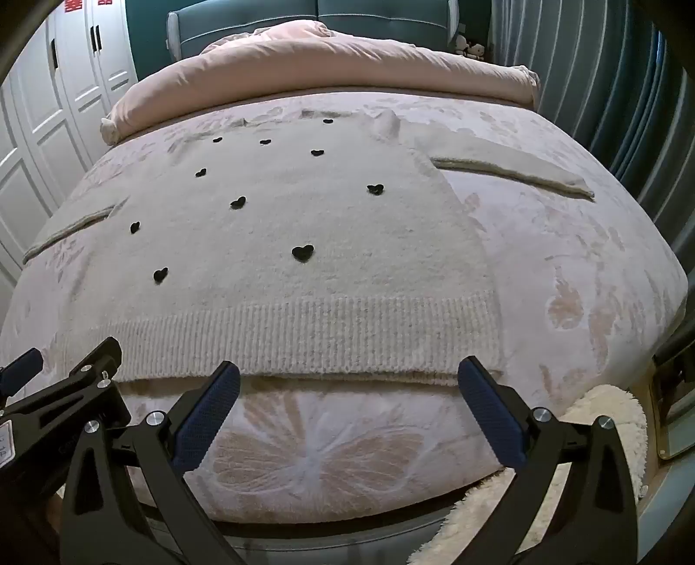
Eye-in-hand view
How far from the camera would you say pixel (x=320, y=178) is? About 328 millimetres from the camera.
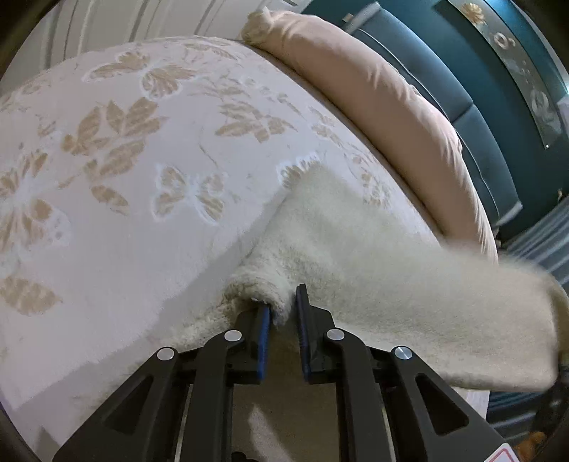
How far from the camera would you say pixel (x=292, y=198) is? About 205 millimetres from the camera.
